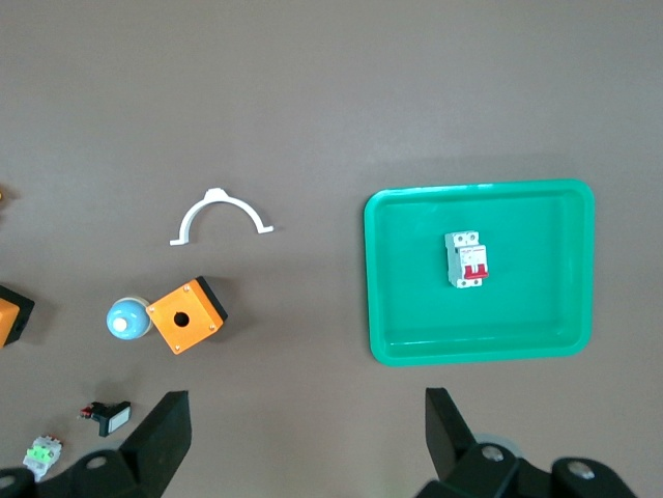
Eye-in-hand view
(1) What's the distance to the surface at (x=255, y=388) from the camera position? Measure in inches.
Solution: 25.0 inches.
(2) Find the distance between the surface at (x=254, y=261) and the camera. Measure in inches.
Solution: 24.0 inches.
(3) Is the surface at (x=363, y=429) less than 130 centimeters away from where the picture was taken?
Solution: Yes.
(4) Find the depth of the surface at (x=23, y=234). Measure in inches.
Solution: 23.6 inches.
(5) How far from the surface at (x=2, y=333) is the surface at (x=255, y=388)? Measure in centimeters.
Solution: 37.1 centimeters.
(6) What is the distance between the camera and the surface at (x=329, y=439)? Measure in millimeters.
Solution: 648 millimeters.
